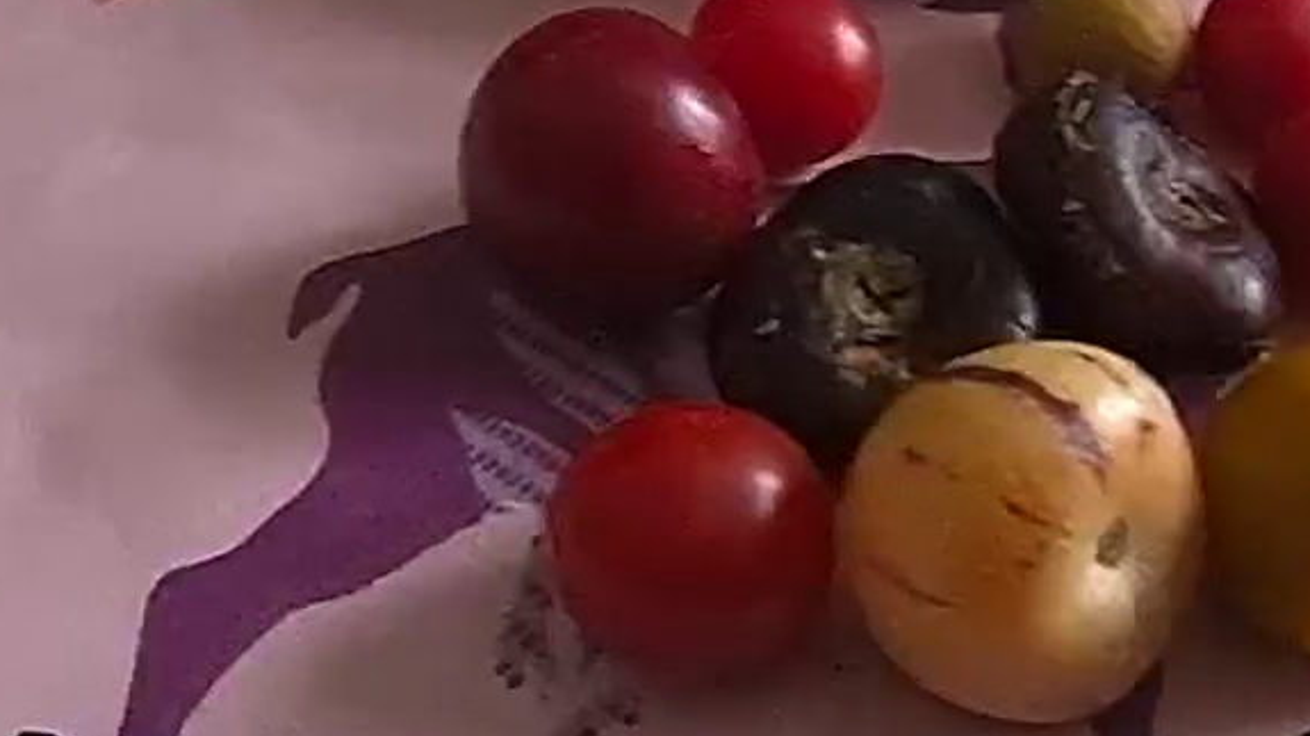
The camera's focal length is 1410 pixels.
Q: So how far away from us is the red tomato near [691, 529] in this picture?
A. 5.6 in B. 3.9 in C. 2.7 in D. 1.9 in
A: A
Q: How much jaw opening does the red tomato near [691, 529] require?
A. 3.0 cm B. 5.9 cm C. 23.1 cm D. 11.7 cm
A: A
